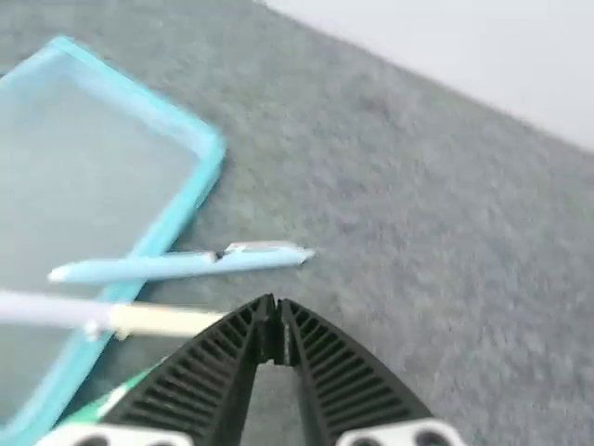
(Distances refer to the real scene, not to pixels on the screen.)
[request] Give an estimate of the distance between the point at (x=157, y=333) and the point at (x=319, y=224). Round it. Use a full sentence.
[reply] As the crow flies, the point at (x=157, y=333) to the point at (x=319, y=224) is 13 centimeters.
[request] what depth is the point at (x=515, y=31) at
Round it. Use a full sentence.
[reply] The z-distance from the camera to the point at (x=515, y=31) is 40 centimeters.
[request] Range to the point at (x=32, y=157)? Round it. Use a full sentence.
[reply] The point at (x=32, y=157) has a depth from the camera of 24 centimeters.
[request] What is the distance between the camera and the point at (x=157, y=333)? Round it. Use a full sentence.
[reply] The point at (x=157, y=333) appears at a camera distance of 21 centimeters.
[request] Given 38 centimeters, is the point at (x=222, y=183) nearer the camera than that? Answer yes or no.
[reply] Yes
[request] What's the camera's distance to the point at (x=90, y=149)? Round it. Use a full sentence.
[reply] The point at (x=90, y=149) has a depth from the camera of 26 centimeters.
